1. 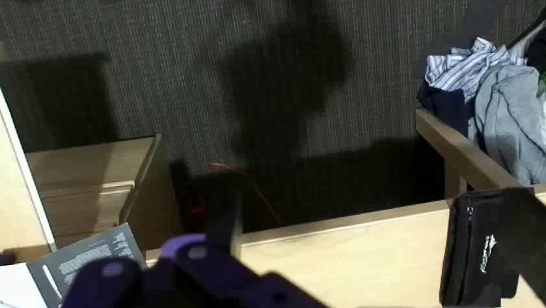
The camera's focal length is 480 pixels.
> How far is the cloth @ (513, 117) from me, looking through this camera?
3.8 ft
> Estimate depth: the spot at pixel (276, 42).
4.1 ft
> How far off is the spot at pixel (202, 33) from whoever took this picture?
4.0 ft
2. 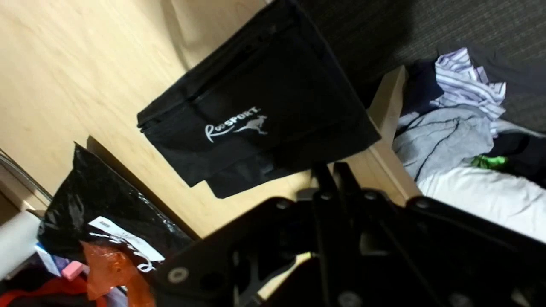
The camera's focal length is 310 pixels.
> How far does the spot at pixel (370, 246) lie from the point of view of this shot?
0.4 ft
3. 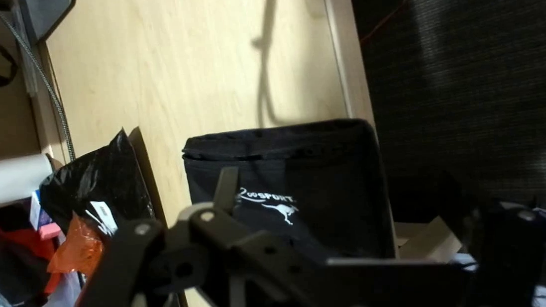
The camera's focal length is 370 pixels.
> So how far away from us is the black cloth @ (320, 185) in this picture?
0.7 ft
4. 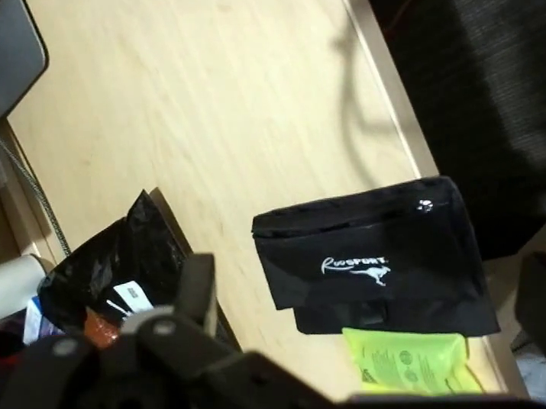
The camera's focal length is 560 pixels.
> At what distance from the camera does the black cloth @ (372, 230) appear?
1.2 ft
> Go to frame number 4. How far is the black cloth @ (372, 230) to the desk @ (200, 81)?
0.7 ft
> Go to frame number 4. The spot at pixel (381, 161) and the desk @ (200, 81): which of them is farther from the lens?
the desk @ (200, 81)
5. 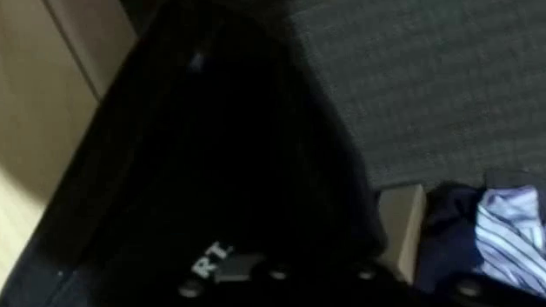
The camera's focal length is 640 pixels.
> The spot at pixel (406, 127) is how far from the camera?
3.2 ft
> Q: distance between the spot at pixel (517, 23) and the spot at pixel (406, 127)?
0.7 ft
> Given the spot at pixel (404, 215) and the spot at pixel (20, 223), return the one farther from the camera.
the spot at pixel (404, 215)
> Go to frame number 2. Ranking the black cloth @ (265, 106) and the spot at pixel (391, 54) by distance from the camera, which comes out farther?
the spot at pixel (391, 54)
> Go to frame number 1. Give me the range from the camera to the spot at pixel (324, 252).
2.0 ft
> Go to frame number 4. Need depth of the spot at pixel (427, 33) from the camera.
3.7 ft
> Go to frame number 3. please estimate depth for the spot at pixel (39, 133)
2.0 ft
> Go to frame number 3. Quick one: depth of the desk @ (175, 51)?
1.1 ft
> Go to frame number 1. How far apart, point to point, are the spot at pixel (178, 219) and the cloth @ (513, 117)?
3.1 ft
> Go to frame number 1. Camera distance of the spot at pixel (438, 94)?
4.1 ft
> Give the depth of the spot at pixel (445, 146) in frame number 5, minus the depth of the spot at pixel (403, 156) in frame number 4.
2.1 ft
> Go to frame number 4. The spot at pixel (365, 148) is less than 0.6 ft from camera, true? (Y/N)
N
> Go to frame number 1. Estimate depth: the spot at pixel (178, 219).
4.5 ft
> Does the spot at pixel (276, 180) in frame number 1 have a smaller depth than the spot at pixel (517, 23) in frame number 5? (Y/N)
N
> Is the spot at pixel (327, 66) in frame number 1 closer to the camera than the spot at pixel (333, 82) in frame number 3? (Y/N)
N
